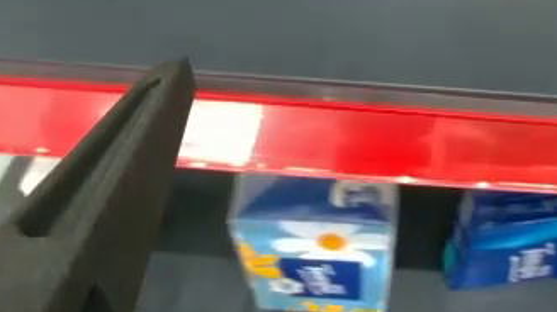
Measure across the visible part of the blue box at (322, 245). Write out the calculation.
Physical size ≈ 13.7 cm
Edge pixels: (233, 239), (392, 251)
Apparent size = √((392 - 233)² + (251 - 239)²) = 159 px
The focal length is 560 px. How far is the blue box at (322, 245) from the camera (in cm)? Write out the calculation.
Depth = focal length × physical size / apparent size = 560 × 13.7 / 159 = 48.3 cm
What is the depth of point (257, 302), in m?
0.607
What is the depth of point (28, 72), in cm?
26.5
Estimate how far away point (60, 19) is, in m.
0.284
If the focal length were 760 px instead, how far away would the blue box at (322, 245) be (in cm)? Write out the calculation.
Depth = focal length × physical size / apparent size = 760 × 13.7 / 159 = 65.5 cm
